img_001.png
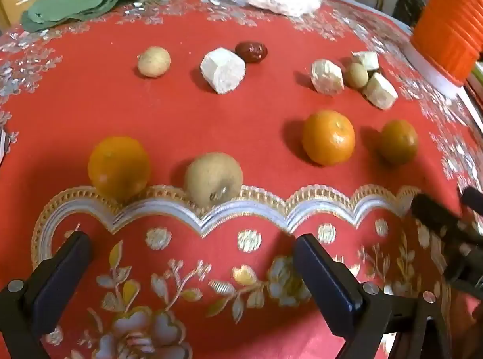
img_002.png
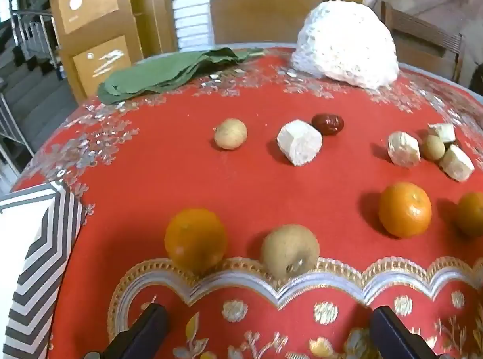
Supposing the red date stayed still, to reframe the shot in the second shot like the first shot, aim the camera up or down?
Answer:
Down
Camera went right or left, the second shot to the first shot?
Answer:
Right
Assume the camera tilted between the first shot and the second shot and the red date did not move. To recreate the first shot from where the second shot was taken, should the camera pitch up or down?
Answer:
Down
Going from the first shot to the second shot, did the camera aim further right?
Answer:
No
